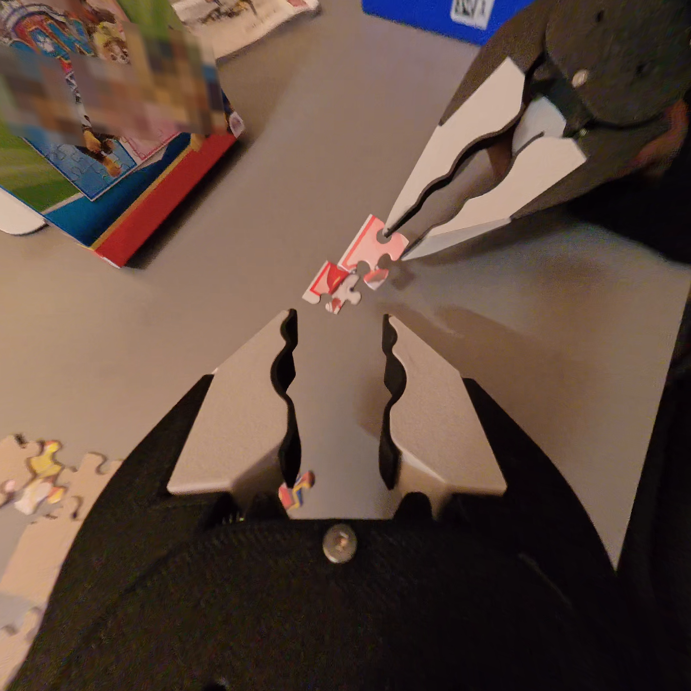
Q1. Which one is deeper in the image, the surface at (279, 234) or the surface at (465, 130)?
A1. The surface at (279, 234).

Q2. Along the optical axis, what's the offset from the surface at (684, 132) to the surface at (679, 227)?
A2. Approximately 0.041 meters.

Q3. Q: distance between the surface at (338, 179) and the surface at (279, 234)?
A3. Approximately 0.081 meters.

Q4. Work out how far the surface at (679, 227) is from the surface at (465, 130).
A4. Approximately 0.190 meters.

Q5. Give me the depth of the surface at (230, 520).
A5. Approximately 0.061 meters.

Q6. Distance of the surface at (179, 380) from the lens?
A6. Approximately 0.220 meters.

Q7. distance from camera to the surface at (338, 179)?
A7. Approximately 0.277 meters.

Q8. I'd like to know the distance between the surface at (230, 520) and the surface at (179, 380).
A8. Approximately 0.189 meters.

